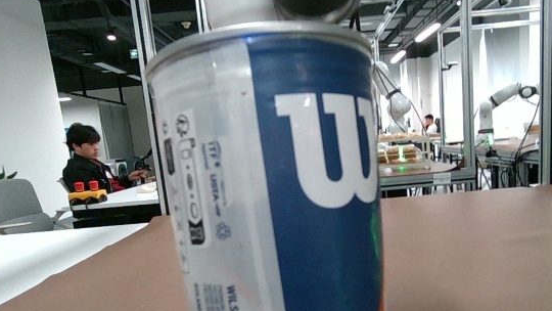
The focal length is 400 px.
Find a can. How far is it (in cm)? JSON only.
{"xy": [266, 118], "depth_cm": 9.7}
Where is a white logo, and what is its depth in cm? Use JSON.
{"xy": [331, 194], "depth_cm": 10.4}
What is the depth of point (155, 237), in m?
0.966
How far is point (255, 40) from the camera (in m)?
0.095
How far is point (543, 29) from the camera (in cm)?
116.8
